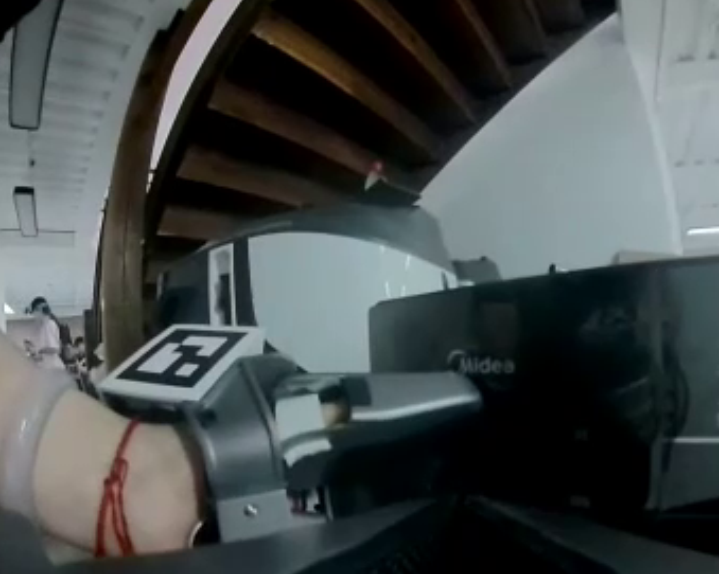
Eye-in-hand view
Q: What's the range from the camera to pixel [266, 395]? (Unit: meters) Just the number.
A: 0.148
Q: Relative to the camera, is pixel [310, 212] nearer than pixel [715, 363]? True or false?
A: False.
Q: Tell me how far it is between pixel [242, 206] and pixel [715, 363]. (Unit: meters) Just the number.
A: 1.720
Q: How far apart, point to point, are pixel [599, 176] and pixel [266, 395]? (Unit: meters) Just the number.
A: 1.748
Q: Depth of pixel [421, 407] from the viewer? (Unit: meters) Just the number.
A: 0.148
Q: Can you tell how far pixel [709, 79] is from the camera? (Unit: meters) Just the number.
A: 1.226
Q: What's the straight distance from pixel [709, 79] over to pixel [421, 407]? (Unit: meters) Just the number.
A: 3.051
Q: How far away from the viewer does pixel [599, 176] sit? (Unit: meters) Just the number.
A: 1.265
